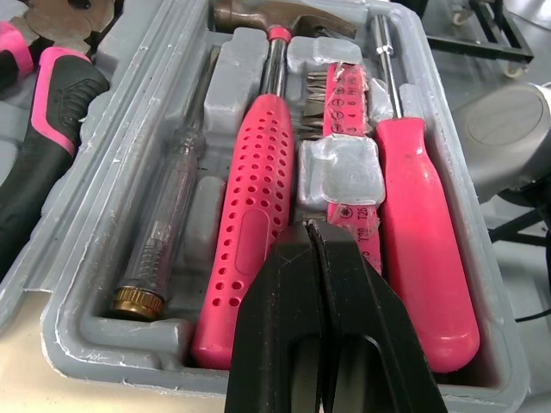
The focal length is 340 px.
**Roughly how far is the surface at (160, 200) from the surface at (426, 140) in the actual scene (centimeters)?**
Looks like 10.5 cm.

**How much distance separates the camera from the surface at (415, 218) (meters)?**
Maybe 0.107 m.

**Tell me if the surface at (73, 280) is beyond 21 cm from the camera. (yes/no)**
No

